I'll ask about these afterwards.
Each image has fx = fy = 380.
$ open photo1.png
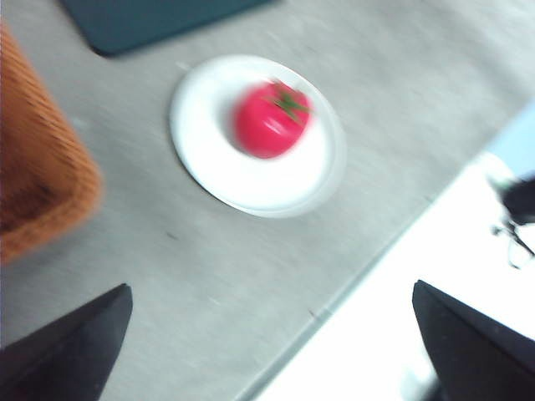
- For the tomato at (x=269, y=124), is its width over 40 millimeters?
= Yes.
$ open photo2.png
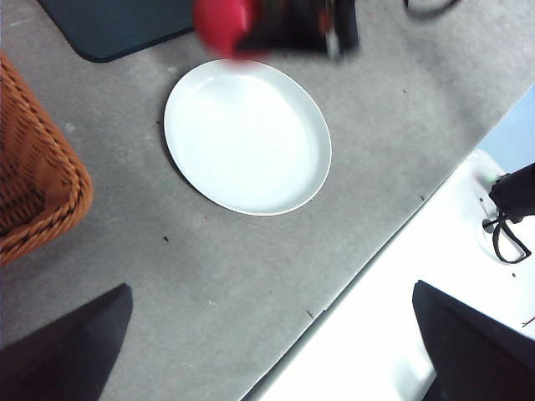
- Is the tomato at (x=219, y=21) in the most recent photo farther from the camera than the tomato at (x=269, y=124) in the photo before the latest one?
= No.
